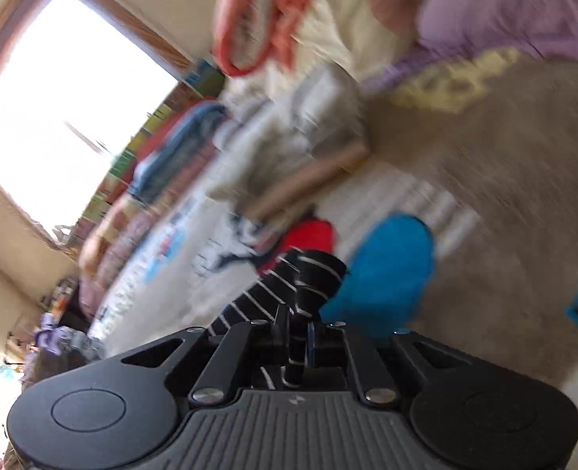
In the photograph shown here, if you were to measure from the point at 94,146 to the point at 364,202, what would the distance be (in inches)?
75.23

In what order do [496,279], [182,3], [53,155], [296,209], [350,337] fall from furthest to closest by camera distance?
[53,155] → [182,3] → [296,209] → [496,279] → [350,337]

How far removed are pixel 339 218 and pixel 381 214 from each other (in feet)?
0.159

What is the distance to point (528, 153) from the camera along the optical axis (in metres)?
0.137

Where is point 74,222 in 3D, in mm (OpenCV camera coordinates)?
(-1422, -90, 1574)

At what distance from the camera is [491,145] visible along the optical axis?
0.167m

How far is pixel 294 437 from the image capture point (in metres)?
0.044

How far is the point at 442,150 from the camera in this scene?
20.4 centimetres

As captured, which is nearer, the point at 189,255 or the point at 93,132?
the point at 189,255

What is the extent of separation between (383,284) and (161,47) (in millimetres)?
1774

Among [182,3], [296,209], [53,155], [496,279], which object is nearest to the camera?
[496,279]

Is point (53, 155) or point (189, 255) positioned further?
point (53, 155)

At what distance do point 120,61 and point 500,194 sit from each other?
1.982 meters

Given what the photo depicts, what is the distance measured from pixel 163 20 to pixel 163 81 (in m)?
0.400

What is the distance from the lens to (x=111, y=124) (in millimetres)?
1512

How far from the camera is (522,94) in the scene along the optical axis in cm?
16.5

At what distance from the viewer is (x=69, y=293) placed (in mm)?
1598

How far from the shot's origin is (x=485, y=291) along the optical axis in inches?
4.63

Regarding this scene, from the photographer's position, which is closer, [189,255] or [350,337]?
[350,337]

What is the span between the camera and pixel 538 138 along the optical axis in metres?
0.135

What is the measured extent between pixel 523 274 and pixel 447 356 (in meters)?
0.079

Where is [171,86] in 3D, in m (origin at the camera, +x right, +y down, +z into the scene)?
(-0.718, -0.906, 1.526)

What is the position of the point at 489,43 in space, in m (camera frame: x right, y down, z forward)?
(0.229, -0.224, 0.226)
